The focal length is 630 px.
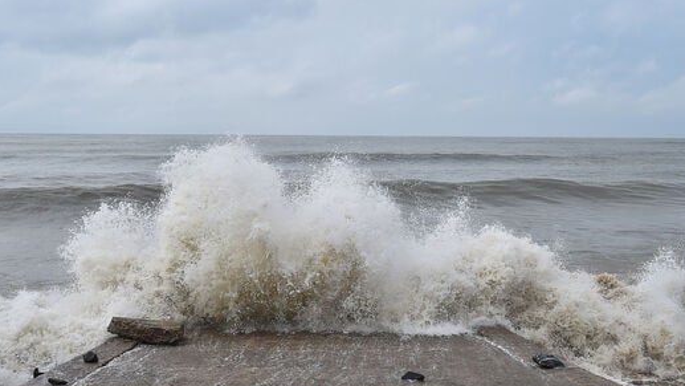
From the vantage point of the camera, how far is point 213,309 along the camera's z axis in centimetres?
586

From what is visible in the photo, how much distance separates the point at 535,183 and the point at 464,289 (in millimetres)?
15936

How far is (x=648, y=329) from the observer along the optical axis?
630cm

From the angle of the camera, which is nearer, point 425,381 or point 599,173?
point 425,381

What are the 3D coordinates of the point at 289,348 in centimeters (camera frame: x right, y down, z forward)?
(-43, 126, 511)

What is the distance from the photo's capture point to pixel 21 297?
6.78 m

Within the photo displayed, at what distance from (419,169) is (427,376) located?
25417mm

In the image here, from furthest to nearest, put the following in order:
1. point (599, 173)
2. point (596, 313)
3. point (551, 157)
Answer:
point (551, 157)
point (599, 173)
point (596, 313)

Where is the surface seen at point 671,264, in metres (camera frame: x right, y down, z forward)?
(4.70, 1.02, 8.94)

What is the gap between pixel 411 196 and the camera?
18708 mm

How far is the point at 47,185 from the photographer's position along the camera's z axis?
19.3 meters

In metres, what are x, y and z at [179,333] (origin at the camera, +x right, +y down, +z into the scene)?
(-1.36, 1.17, 5.25)

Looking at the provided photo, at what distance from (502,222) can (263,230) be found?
30.4 ft

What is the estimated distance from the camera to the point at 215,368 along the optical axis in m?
4.61

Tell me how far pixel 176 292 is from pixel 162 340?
94cm

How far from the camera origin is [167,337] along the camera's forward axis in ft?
17.0

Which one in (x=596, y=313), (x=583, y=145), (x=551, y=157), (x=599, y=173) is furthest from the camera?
(x=583, y=145)

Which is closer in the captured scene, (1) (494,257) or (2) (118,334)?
(2) (118,334)

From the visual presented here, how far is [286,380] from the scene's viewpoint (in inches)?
170

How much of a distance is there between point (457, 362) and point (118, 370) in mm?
2516

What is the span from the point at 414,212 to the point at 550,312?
29.8 feet

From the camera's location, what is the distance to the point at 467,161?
3567 cm
